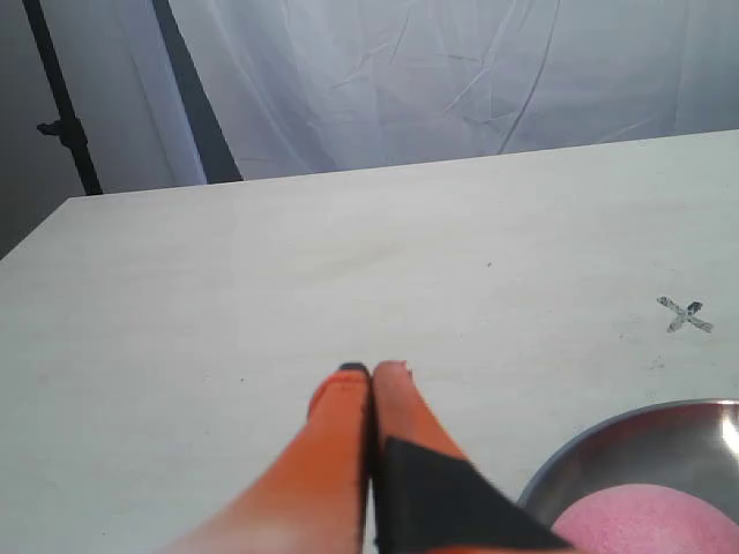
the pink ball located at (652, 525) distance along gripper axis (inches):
3.0
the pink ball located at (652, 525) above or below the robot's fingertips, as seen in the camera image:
below
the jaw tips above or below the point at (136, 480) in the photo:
above
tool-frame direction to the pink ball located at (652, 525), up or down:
down
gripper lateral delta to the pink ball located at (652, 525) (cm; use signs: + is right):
11.3
